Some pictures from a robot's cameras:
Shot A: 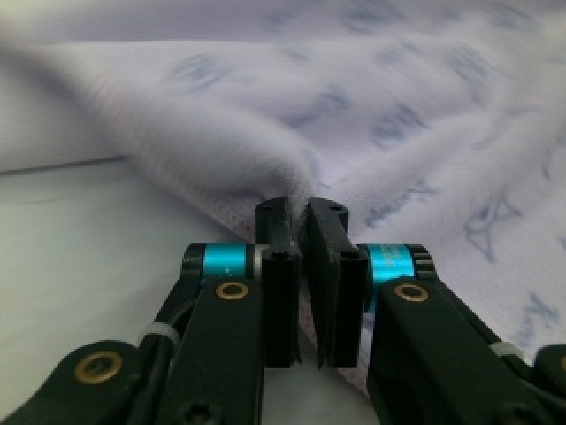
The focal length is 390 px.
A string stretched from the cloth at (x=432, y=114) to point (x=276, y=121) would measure 0.079 m.
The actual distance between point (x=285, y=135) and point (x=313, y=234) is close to 0.043 m.
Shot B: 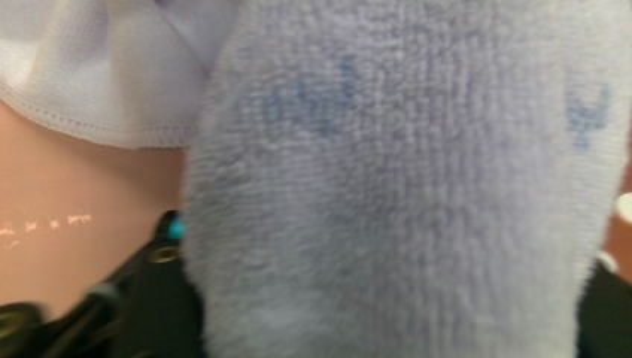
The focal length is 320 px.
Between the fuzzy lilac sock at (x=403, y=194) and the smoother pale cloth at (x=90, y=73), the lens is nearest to the fuzzy lilac sock.
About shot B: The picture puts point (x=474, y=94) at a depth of 0.052 m.
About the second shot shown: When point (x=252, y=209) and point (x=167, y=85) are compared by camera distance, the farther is point (x=167, y=85).
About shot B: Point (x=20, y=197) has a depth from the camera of 0.150 m.
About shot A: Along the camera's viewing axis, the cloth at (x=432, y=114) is 0.173 m out.
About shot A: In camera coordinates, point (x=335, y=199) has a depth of 0.119 m.
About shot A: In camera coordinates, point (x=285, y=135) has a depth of 0.124 m.
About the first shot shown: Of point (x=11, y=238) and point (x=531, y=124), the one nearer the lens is point (x=11, y=238).
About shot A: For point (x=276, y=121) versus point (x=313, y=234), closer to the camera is point (x=313, y=234).
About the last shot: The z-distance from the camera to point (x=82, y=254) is 0.147 m.
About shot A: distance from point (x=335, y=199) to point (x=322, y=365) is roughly 0.049 m
